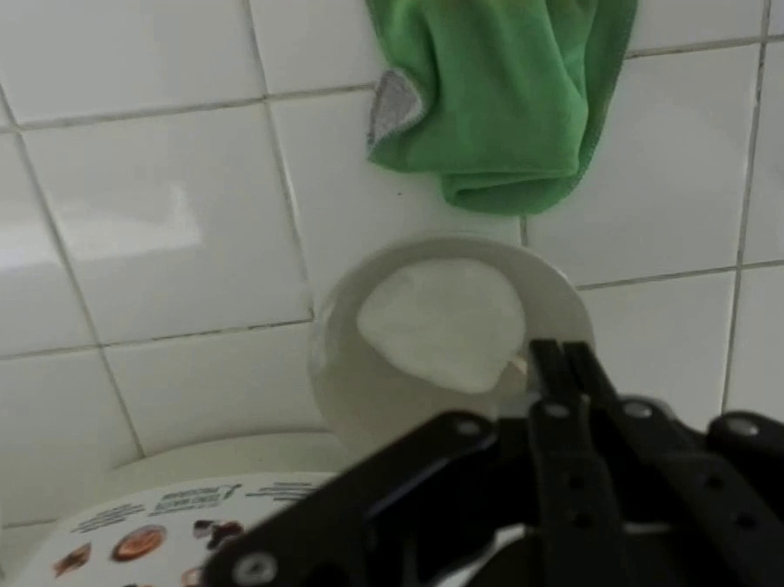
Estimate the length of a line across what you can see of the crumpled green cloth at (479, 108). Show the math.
Physical size ~ 10.5 cm
Endpoints: (373, 108), (608, 108)
Size in pixels = 608 - 373 = 235 px
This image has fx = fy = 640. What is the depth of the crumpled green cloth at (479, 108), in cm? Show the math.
Distance = focal length * physical size / size in pixels = 640 * 10.5 / 235 = 28.6 cm
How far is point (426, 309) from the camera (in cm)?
30.2
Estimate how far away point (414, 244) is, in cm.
28.1
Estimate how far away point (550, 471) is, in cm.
10.0
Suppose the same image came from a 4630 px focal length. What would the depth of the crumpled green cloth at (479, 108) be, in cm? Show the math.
Distance = focal length * physical size / size in pixels = 4630 * 10.5 / 235 = 206.9 cm
